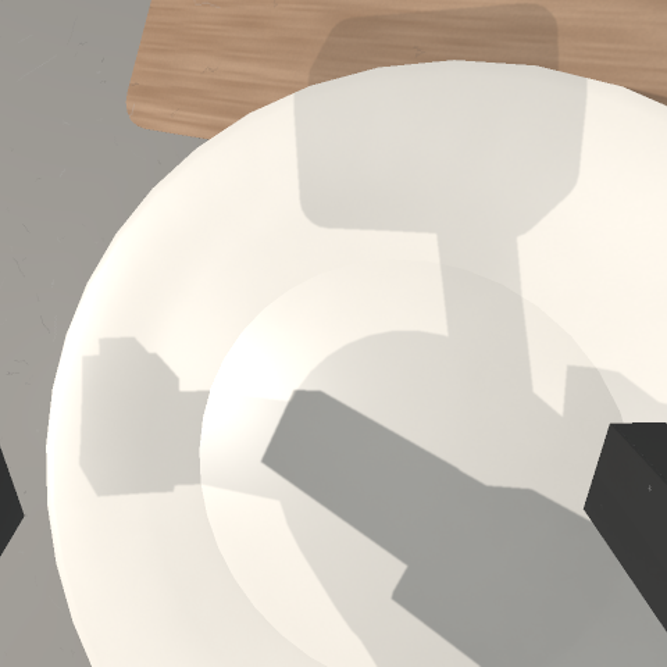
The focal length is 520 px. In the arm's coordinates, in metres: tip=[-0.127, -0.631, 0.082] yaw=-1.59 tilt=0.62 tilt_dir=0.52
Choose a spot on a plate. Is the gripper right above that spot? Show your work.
Plate: at (388, 377)
Spot straight below the gripper: (351, 440)
Offset right in the image ≈ 0.010 m
Offset up in the image ≈ 0.016 m
Image right, in the arm's axes = (cos(yaw), sin(yaw)) = (cos(-1.59), sin(-1.59)) = (-0.019, -1.000)
Image up, in the arm's axes = (-sin(yaw), cos(yaw)) = (1.000, -0.019)
Move = offset right * image right + offset up * image up = 0.010 * (-0.019, -1.000) + 0.016 * (1.000, -0.019) = (0.016, -0.010) m
New position = tip + move = (-0.127, -0.631) + (0.016, -0.010) = (-0.111, -0.641) m
Distance to move = sqrt(0.016^2 + (-0.010)^2) = 0.019 m
Lined up (within 0.02 m)? 0.019 < 0.02, so yes
